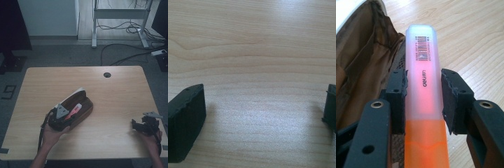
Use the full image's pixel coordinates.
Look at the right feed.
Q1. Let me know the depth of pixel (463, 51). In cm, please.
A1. 28.8 centimetres

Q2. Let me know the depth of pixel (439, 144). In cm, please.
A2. 8.5 centimetres

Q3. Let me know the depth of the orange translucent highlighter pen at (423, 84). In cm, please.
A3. 10.3 centimetres

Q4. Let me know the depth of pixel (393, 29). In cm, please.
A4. 23.9 centimetres

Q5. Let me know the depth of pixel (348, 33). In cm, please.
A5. 16.7 centimetres

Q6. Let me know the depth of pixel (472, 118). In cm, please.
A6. 7.8 centimetres

